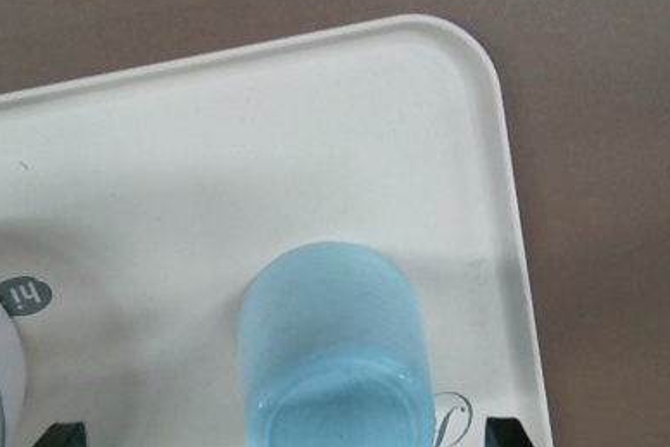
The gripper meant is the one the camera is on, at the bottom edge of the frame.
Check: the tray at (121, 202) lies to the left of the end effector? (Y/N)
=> Y
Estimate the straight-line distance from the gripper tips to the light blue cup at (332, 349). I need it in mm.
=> 30 mm
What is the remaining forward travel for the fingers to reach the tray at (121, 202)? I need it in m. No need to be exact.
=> 0.10 m
